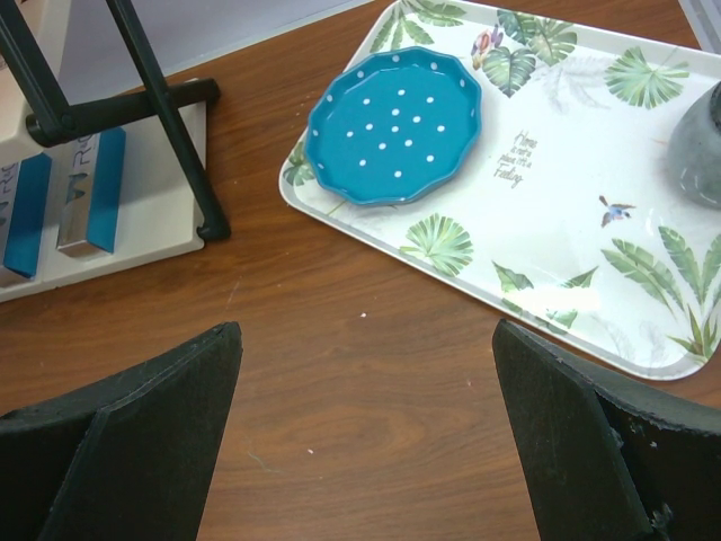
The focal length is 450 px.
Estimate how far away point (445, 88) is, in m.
0.477
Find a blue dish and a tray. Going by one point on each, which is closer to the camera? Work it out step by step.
Blue dish: pixel (394, 126), depth ≈ 48.3 cm
Tray: pixel (561, 225), depth ≈ 41.0 cm
Compare the depths: 41.0 < 48.3
Closer: tray
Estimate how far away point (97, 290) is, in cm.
56.3
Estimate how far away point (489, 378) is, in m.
0.395
